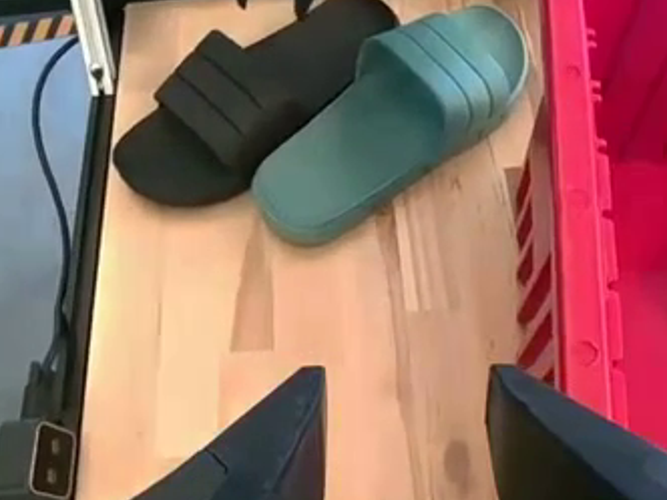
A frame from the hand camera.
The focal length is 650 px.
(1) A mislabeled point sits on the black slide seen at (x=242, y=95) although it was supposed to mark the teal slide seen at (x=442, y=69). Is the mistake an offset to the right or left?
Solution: left
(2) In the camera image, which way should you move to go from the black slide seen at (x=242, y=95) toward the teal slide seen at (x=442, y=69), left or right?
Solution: right
